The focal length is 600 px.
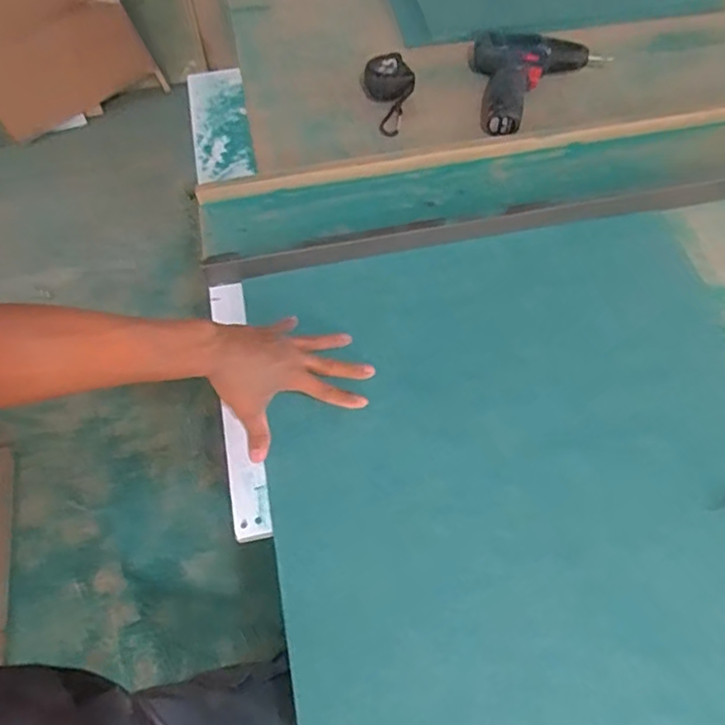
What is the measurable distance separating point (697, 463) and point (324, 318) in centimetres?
42.7

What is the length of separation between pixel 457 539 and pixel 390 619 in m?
0.098

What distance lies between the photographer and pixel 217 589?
4.353 feet

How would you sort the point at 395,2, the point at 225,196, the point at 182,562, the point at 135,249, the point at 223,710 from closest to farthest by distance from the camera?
the point at 223,710, the point at 225,196, the point at 395,2, the point at 182,562, the point at 135,249

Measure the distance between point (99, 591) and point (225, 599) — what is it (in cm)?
28.0

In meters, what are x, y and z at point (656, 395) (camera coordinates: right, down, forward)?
(0.318, 0.035, 0.646)

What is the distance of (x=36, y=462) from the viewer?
145.9 centimetres

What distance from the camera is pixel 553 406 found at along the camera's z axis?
63.8 centimetres

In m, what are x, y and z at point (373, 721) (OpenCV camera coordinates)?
(0.010, 0.307, 0.513)

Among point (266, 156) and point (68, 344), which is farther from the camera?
point (266, 156)

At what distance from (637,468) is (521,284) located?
24.2cm

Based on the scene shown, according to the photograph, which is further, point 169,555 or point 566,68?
point 169,555

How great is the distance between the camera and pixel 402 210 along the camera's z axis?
2.505 ft

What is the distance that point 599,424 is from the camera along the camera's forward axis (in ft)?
2.053

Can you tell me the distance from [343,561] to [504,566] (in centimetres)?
15.4

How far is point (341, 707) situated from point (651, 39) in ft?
3.251

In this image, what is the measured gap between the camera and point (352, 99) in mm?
885

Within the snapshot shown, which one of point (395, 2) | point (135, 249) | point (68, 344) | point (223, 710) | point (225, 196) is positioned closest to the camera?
point (68, 344)

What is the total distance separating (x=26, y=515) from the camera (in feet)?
4.546

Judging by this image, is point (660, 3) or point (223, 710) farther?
point (660, 3)

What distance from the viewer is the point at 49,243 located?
1.680 meters

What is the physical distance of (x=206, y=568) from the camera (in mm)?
1340

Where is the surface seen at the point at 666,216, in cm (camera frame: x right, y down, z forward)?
(38.6, -18.5, 76.1)
